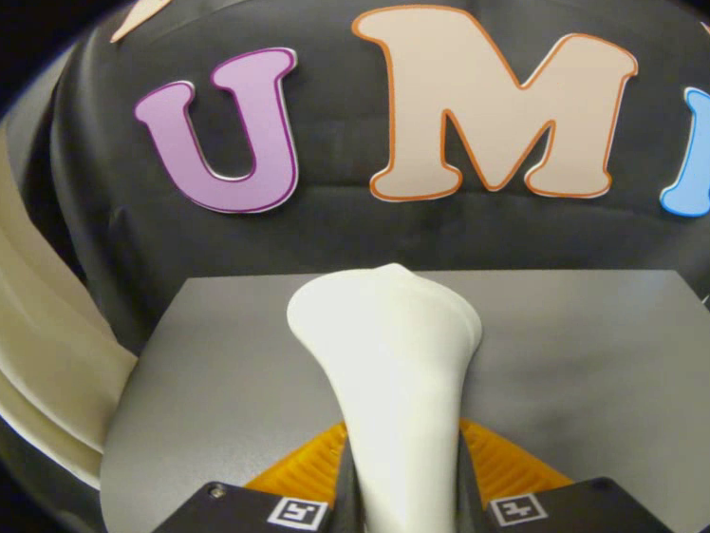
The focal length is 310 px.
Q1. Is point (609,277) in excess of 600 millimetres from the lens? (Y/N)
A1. N

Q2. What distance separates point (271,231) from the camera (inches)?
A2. 17.7 inches

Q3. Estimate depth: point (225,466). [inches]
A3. 6.3 inches

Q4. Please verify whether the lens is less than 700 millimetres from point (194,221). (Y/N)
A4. Y

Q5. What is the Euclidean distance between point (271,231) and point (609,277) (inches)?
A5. 18.6 inches

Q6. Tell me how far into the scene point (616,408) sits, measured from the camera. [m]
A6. 0.145 metres

